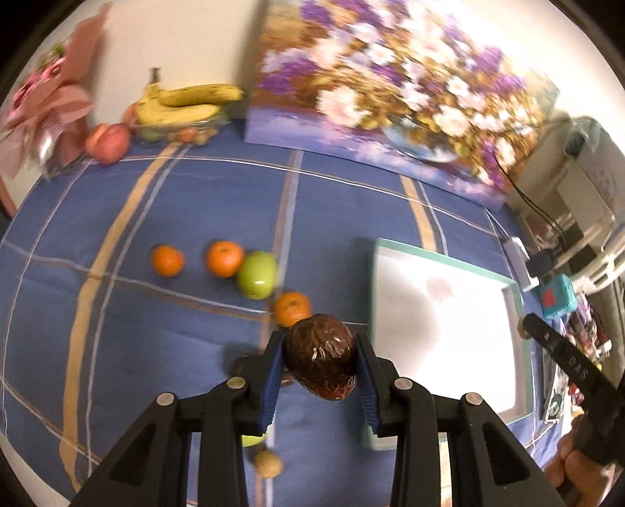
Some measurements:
Input: Is pixel (209,93) in front of pixel (236,398), as seen from the camera? (yes/no)
Output: No
Input: Is pixel (169,302) in front of pixel (353,98), as seen from the camera? (yes/no)
Output: Yes
Input: In this picture, how far from the camera is pixel (150,135)? Report lengths in cm. Leave out the unit.
Output: 29.8
Input: Along the viewing direction, how far away is pixel (379,73)? Report lengths in cm. Leave out the unit.
Output: 26.6
Input: Length of the straight line joining pixel (209,93) and pixel (353,98)? Report lengths in cm. Leave out the unit.
Output: 23.6
Input: Report the point-to-point distance between pixel (169,302) and pixel (166,176). Report lengths in cm. Leave out the unit.
Output: 20.4
